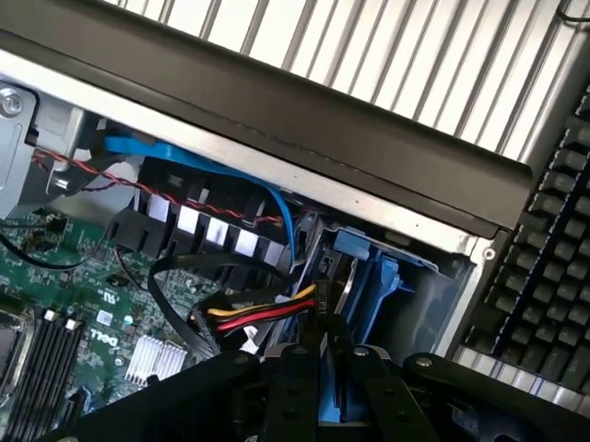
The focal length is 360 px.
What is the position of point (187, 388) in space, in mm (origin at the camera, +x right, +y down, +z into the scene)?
(-26, 39, 86)

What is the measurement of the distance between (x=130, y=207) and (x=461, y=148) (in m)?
0.20

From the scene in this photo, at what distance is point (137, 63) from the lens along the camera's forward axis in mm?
156

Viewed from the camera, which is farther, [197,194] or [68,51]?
[197,194]

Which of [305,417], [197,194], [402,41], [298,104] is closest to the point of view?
[305,417]

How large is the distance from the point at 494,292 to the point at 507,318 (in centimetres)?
2.5

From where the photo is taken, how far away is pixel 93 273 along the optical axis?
0.33m

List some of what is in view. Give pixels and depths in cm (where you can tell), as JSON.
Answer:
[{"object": "disk", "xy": [347, 287], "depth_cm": 18.3}, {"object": "cables", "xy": [249, 319]}]

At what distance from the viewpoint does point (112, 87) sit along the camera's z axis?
0.16 m

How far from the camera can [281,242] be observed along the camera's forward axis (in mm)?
230

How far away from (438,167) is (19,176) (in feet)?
0.83

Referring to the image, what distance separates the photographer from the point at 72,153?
168mm

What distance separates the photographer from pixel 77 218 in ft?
1.07

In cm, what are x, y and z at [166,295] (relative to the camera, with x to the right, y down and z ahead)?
(-11.5, 6.3, 32.5)

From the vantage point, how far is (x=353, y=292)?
0.713ft

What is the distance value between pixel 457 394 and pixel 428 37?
0.32m

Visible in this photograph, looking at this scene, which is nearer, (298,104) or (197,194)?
(298,104)

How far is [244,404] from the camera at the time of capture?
0.307 ft
